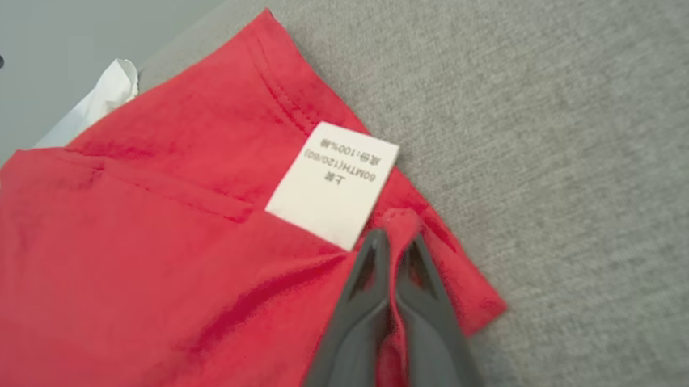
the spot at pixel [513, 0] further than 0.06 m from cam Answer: Yes
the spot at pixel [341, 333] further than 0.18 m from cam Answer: No
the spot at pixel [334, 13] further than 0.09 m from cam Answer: Yes
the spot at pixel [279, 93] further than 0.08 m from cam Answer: Yes
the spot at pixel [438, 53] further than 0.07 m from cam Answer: Yes
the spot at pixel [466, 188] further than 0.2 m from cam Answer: No
